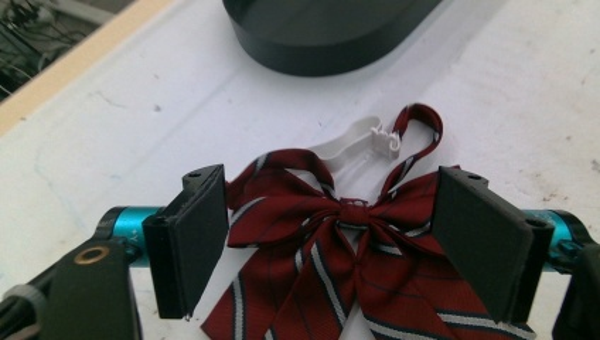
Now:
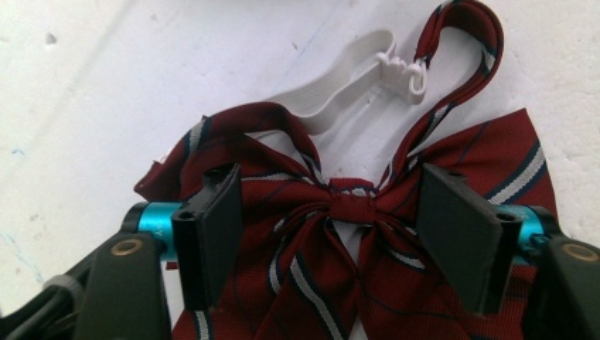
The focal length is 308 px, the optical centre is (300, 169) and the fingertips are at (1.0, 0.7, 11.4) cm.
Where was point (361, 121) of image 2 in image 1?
[360, 169]
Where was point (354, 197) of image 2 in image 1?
[355, 206]
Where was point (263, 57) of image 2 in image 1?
[299, 128]
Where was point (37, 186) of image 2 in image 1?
[124, 201]
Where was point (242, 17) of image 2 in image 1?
[288, 105]
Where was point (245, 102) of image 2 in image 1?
[289, 148]
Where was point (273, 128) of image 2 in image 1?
[305, 167]
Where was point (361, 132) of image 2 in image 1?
[360, 176]
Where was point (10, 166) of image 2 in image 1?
[107, 186]
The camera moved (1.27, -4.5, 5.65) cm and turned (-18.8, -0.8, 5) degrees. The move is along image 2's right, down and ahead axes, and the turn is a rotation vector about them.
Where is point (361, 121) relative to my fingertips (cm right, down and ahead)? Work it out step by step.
Same point in image 1: (360, 169)
Lens distortion: small
Without the rotation = (360, 169) rotated by (18.8, 0.8, -5) degrees = (363, 58)
Disparity in y = 58 − 121 = -63 px
Pixels from centre = 58 − 169 = -111 px
Depth = (focal length × move down − pixels from centre × move ahead) / disparity = (308 × (-4.5) − (-111) × 5.65) / (-63) = (-1386 − (-627.15)) / (-63) = -758.85 / (-63) = 12.0 cm
Right of the camera = (x − centre x) × depth / focal length = (361 − 300) × 12.0 / 308 = 2.4 cm
Down from the camera = (y − centre y) × depth / focal length = (121 − 169) × 12.0 / 308 = -1.9 cm
From the fingertips = (right, down, depth) − fingertips = (2.4, -1.9, 12.0) − (1.0, 0.7, 11.4) = (1.4, -2.6, 0.6) cm
Would closing now pinch that exact spot? no
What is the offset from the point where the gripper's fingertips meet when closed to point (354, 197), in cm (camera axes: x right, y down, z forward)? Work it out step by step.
Same point in image 1: (355, 206)
Lens distortion: small
Without the rotation = (355, 206) rotated by (18.8, 0.8, -5) degrees = (359, 99)
Disparity in y = 99 − 197 = -98 px
Pixels from centre = 99 − 169 = -70 px
Depth = (focal length × move down − pixels from centre × move ahead) / disparity = (308 × (-4.5) − (-70) × 5.65) / (-98) = (-1386 − (-395.5)) / (-98) = -990.5 / (-98) = 10.1 cm
Right of the camera = (x − centre x) × depth / focal length = (354 − 300) × 10.1 / 308 = 1.8 cm
Down from the camera = (y − centre y) × depth / focal length = (197 − 169) × 10.1 / 308 = 0.9 cm
From the fingertips = (right, down, depth) − fingertips = (1.8, 0.9, 10.1) − (1.0, 0.7, 11.4) = (0.8, 0.2, -1.3) cm
Would closing now pinch that exact spot? yes
